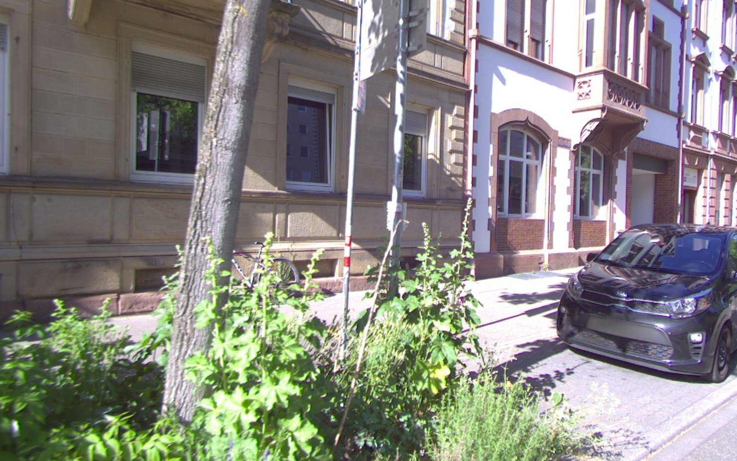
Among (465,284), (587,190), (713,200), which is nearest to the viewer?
(465,284)

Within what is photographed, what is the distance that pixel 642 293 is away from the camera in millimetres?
4847

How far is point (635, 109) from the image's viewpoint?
13.7 meters

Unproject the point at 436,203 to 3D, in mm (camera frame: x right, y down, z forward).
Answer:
(1397, -521, 10020)

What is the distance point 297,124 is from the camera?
14.5m

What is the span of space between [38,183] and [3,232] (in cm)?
65

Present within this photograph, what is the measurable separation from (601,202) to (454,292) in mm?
8674

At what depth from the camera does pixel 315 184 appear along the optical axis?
27.4 ft

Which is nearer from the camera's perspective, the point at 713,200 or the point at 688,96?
the point at 688,96

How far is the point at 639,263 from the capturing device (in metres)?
5.43

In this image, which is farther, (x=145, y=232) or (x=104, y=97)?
(x=104, y=97)

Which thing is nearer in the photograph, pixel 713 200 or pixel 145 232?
pixel 145 232

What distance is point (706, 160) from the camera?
63.5ft

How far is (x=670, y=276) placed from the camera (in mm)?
4933

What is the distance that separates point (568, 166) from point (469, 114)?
4.19m

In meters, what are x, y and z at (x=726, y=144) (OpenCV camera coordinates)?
(15.25, -3.49, 20.40)

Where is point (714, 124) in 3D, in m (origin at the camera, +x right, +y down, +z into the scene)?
(14.21, -4.20, 19.66)

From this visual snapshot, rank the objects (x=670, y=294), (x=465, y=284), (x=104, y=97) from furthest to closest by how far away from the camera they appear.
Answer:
(x=104, y=97) > (x=465, y=284) > (x=670, y=294)

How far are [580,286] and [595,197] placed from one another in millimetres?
10529

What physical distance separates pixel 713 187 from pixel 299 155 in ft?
55.6

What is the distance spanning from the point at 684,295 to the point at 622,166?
11.8 meters

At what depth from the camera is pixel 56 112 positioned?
236 inches

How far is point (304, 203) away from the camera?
26.7 feet
